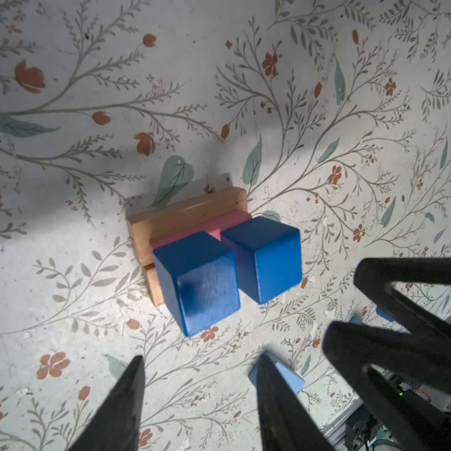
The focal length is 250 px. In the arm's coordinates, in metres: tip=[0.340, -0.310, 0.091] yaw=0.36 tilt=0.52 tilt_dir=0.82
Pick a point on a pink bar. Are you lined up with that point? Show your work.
Pink bar: pixel (223, 226)
Spot straight below the gripper: (148, 294)
Error right in the image ~ 0.040 m
Error up in the image ~ 0.037 m
Image right, in the arm's axes = (cos(yaw), sin(yaw)) = (cos(0.36), sin(0.36)) = (0.936, 0.352)
Image up, in the arm's axes = (-sin(yaw), cos(yaw)) = (-0.352, 0.936)
Move = error right * image right + error up * image up = 0.040 * (0.936, 0.352) + 0.037 * (-0.352, 0.936) = (0.024, 0.049) m
Goal = tip + move = (0.340, -0.310) + (0.024, 0.049) = (0.364, -0.261) m
Length of the move = sqrt(0.024**2 + 0.049**2) = 0.055 m
Lined up (within 0.02 m)? 0.055 >= 0.02, so no
